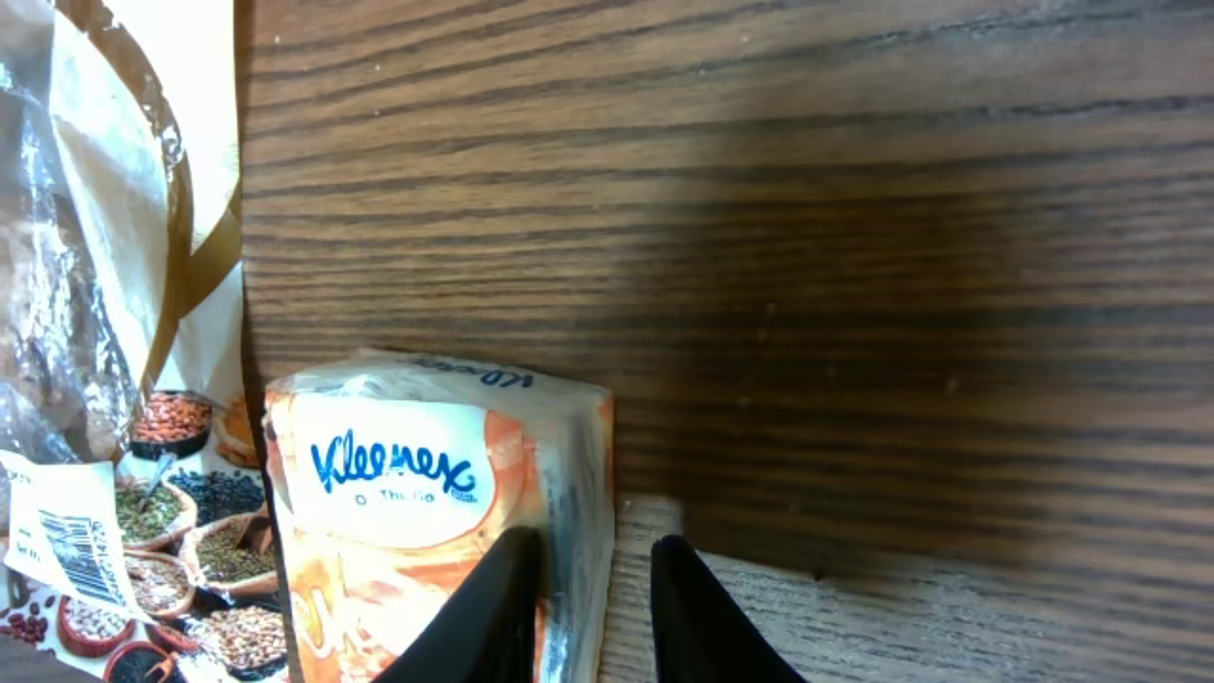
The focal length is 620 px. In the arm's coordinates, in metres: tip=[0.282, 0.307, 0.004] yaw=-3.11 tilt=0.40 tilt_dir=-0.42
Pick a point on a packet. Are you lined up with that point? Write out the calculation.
Packet: at (437, 448)
Going straight down, the gripper lands at: (600, 564)
Offset right in the picture ≈ -0.019 m
Offset up in the picture ≈ 0.022 m
Picture right, in the arm's axes = (cos(yaw), sin(yaw)) = (cos(-3.11), sin(-3.11)) = (-1.000, -0.032)
Picture up, in the arm's axes = (-sin(yaw), cos(yaw)) = (0.032, -1.000)
Move = offset right · picture right + offset up · picture up = -0.019 · (-1.000, -0.032) + 0.022 · (0.032, -1.000) = (0.020, -0.021) m
Goal = tip + move = (0.282, 0.307) + (0.020, -0.021) = (0.302, 0.286) m
Distance to move = √(0.020² + (-0.021)²) = 0.029 m
Lined up (within 0.02 m)? 0.029 ≥ 0.02, so no
